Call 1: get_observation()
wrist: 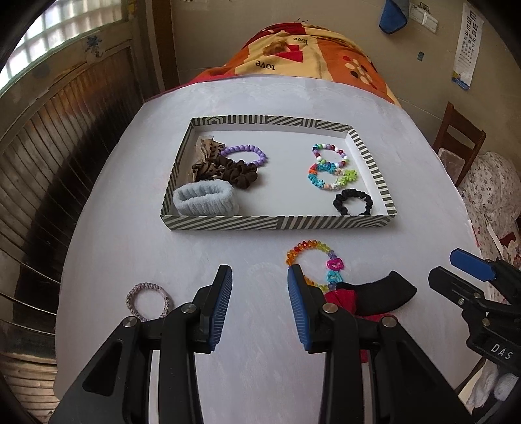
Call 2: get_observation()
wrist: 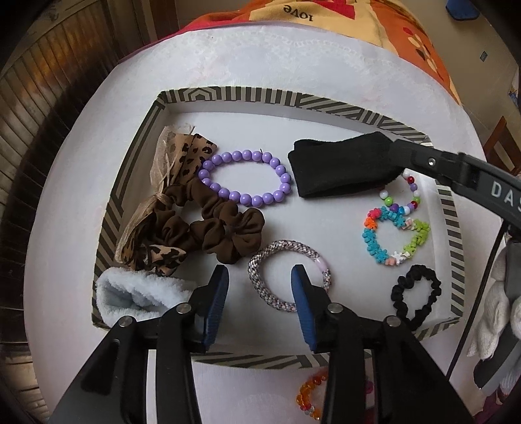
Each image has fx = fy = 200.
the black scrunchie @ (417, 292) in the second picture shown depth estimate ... 15 cm.
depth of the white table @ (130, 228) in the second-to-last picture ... 25 cm.
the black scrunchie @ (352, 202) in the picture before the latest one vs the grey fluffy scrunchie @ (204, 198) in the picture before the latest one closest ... The grey fluffy scrunchie.
